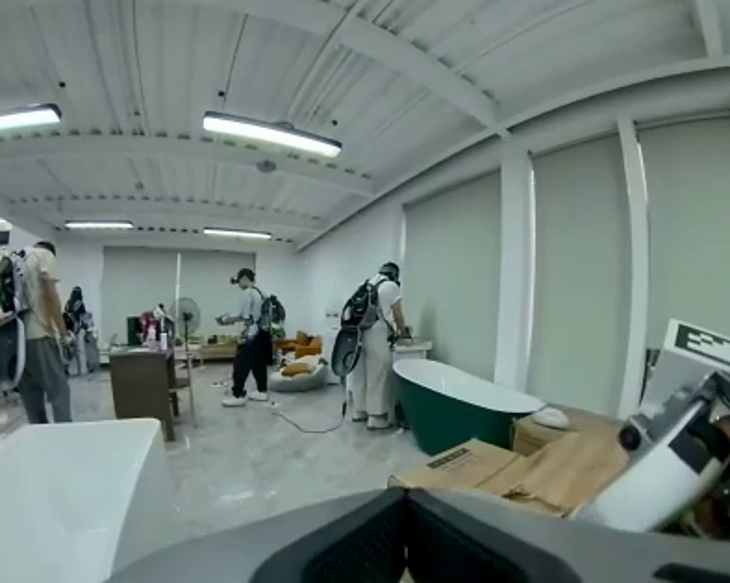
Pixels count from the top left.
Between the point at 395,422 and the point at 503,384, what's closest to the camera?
The point at 503,384.
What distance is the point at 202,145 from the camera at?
2.82 metres.
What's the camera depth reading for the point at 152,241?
4.58 metres.
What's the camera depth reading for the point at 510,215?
2.22 metres.
